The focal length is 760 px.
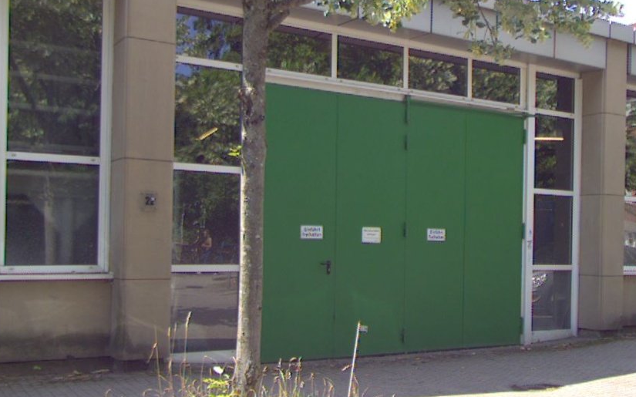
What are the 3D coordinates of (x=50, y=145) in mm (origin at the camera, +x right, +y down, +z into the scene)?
(-2957, -564, 8427)

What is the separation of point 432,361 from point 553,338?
2919 millimetres

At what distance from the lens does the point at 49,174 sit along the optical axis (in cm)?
867

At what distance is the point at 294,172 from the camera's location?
9750 millimetres

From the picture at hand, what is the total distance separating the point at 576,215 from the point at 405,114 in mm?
3654

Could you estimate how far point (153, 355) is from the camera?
322 inches

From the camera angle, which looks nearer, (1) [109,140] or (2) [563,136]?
(1) [109,140]

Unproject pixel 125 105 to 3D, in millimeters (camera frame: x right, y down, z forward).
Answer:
(-2055, -950, 8134)

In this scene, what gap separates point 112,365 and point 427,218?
193 inches

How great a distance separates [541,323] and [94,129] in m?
7.52

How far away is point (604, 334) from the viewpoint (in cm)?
1171

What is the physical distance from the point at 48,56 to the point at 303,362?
4494 mm

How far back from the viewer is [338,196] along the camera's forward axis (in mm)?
10075

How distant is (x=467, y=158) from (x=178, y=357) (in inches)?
203

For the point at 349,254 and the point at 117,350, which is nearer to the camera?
the point at 117,350

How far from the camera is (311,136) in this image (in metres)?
9.86

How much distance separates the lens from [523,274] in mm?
11751

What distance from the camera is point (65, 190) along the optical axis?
8.62 m

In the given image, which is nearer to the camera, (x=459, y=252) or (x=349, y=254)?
(x=349, y=254)

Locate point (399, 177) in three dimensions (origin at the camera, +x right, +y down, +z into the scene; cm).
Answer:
(114, -27, 1061)

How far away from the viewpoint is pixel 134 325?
8080 mm

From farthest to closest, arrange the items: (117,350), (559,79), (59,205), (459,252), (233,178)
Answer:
(559,79)
(459,252)
(59,205)
(117,350)
(233,178)

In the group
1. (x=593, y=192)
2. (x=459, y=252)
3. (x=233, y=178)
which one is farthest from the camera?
(x=593, y=192)
